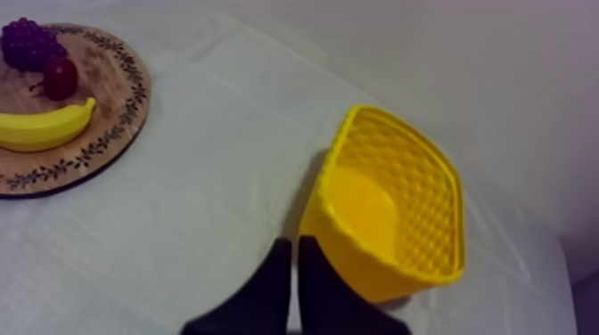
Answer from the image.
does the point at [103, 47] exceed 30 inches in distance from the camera no
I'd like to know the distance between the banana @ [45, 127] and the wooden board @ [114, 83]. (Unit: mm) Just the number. 129
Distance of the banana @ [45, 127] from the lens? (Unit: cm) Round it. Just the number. 27
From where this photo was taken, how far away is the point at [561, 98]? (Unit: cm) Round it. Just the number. 54
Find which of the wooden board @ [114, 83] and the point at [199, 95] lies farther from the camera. point at [199, 95]
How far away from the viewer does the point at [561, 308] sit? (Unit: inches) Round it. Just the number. 21
